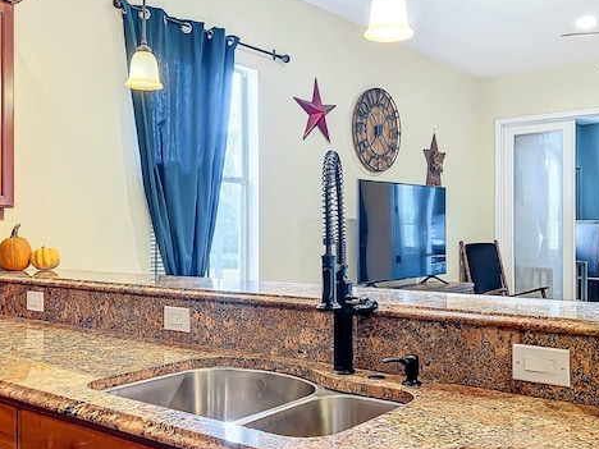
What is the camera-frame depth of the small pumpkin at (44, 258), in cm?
256.1
